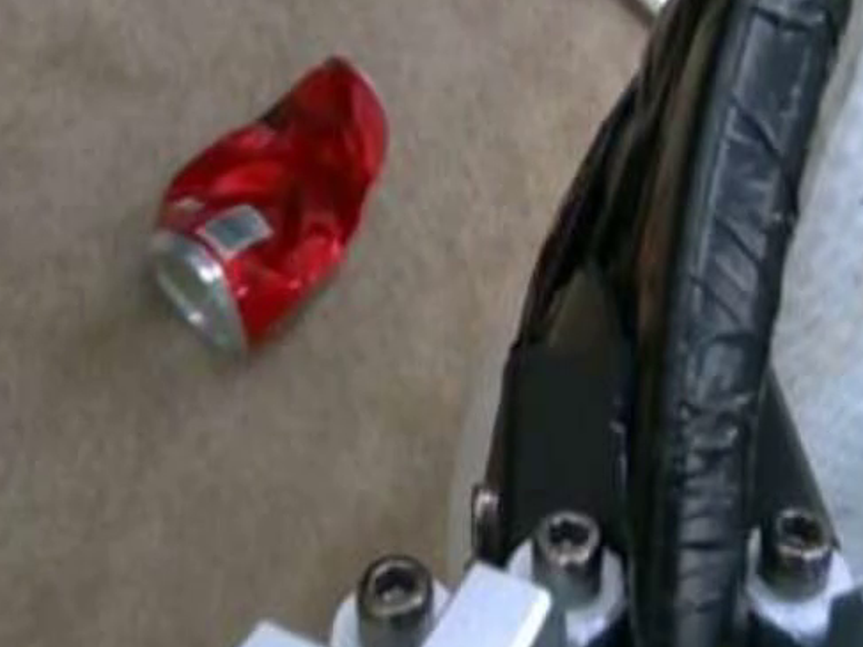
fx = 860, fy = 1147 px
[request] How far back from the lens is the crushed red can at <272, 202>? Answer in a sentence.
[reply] The camera sees the crushed red can at <272, 202> at a depth of 40.4 cm.
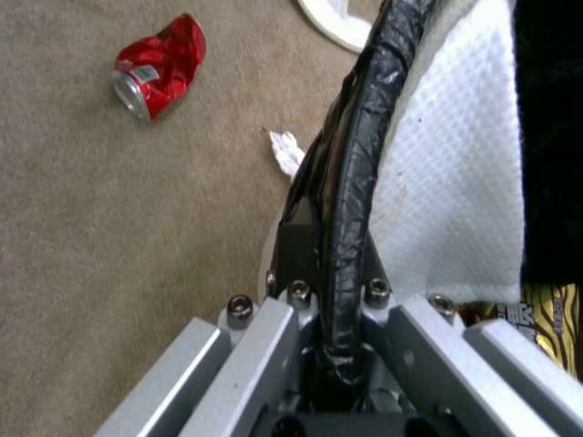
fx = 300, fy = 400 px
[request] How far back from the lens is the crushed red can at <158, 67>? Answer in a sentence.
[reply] The camera sees the crushed red can at <158, 67> at a depth of 36.0 cm.
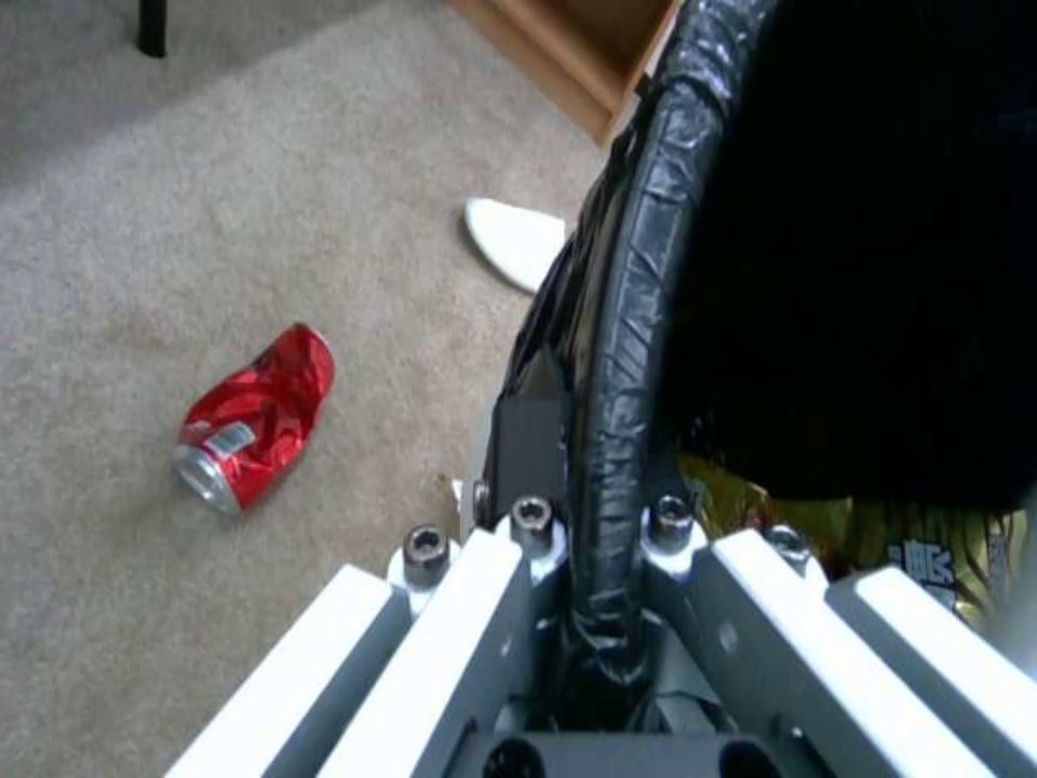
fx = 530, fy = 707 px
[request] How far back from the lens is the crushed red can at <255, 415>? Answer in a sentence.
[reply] The camera sees the crushed red can at <255, 415> at a depth of 39.2 cm.
